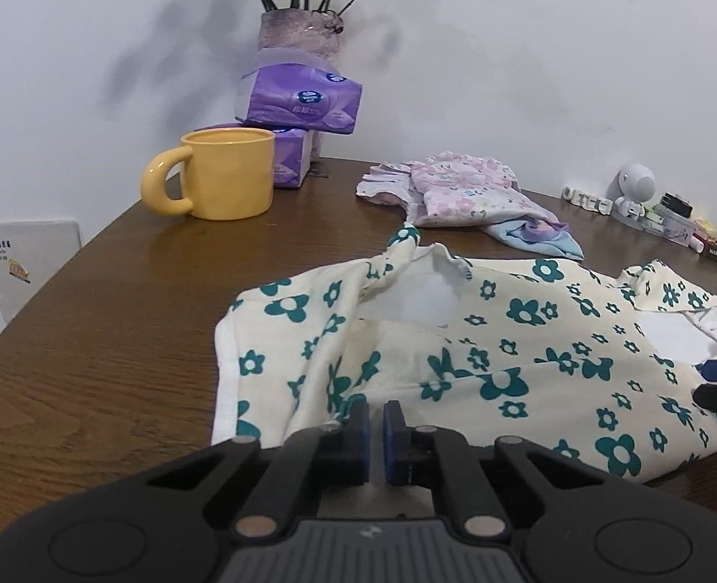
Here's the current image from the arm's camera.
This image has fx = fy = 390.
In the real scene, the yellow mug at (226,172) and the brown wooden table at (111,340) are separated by 19.5 cm, point to point.
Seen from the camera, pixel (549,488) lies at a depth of 6.5 cm.
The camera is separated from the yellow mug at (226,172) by 33.2 cm.
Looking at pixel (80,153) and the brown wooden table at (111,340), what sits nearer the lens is the brown wooden table at (111,340).
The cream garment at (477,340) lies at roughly 22.6 cm from the camera.
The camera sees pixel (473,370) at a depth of 19.4 cm.
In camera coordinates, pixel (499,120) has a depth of 63.5 cm.
